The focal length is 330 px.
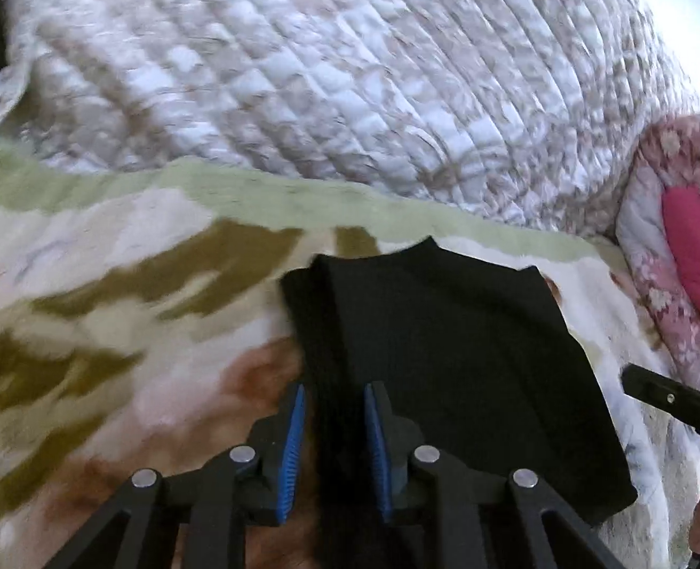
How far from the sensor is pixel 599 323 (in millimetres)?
288

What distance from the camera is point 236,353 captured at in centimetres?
16.9

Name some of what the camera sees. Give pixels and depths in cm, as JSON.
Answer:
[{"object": "fleece blanket", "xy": [71, 344], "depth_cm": 11.7}]

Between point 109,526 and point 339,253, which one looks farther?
point 339,253

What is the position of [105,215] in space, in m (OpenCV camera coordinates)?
(-0.152, -0.046, 0.160)

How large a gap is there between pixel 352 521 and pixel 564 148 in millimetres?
480

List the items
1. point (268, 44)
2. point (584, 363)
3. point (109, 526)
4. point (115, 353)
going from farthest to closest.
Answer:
point (268, 44) > point (584, 363) > point (115, 353) > point (109, 526)

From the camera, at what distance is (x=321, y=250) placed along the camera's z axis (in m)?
0.234

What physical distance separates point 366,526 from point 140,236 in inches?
7.60

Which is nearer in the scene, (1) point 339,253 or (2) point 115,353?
(2) point 115,353

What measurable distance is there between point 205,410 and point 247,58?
0.282m

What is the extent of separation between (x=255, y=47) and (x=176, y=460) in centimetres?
31.5

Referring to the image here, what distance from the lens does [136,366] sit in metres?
0.139

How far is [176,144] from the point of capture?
9.97 inches

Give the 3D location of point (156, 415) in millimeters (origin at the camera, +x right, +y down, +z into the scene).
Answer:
(-96, 64, 132)

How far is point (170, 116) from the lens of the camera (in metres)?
0.237

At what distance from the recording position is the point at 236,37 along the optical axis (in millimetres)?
218

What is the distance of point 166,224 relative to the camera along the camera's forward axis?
0.600ft
